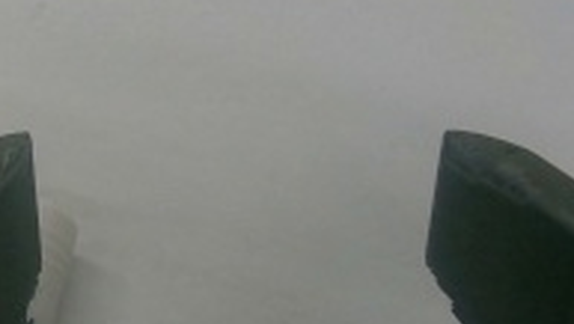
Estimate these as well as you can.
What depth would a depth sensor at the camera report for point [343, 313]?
The camera sees point [343, 313] at a depth of 151 mm.
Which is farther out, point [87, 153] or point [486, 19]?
Between point [87, 153] and point [486, 19], the one lying at greater depth is point [486, 19].
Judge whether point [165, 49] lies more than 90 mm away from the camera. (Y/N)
Y
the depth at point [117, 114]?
From the lens, point [117, 114] is about 171 mm away.
